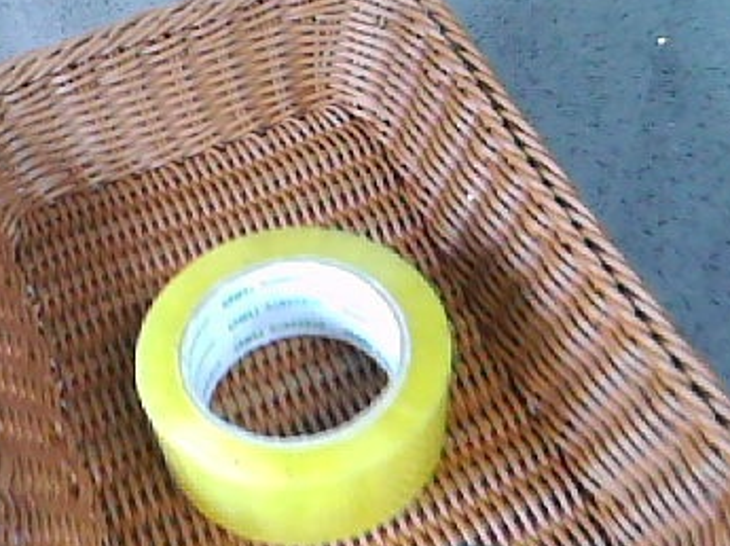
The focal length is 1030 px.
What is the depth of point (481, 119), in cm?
41.1
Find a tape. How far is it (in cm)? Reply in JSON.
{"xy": [274, 284], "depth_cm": 39.2}
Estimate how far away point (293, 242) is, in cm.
38.9
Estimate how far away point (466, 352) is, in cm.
41.1
